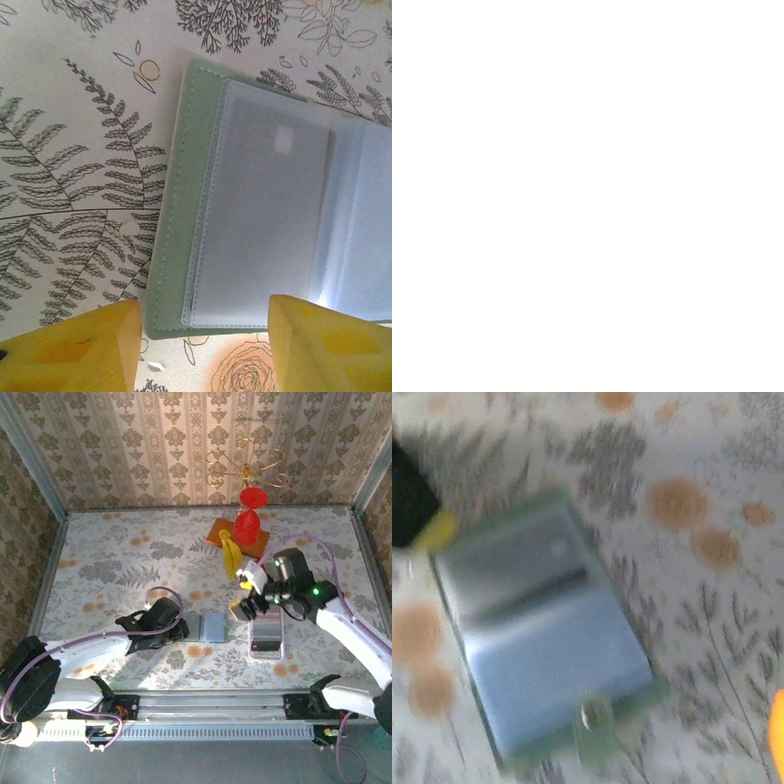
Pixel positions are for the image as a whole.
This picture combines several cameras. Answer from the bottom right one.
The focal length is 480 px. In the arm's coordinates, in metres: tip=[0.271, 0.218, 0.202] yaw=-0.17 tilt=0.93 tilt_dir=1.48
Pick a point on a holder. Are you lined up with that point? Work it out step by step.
Holder: at (545, 633)
Where the gripper would land, going straight down: (615, 761)
Error right in the image ≈ -0.037 m
Error up in the image ≈ 0.070 m
Image right, in the arm's axes = (cos(yaw), sin(yaw)) = (cos(-0.17), sin(-0.17)) = (0.986, -0.169)
Image up, in the arm's axes = (-sin(yaw), cos(yaw)) = (0.169, 0.986)
Move = error right × image right + error up × image up = -0.037 × (0.986, -0.169) + 0.070 × (0.169, 0.986) = (-0.025, 0.075) m
Goal = tip + move = (0.271, 0.218) + (-0.025, 0.075) = (0.246, 0.293) m
Length of the move = √((-0.025)² + 0.075²) = 0.079 m
Lined up (within 0.02 m)? 0.079 ≥ 0.02, so no
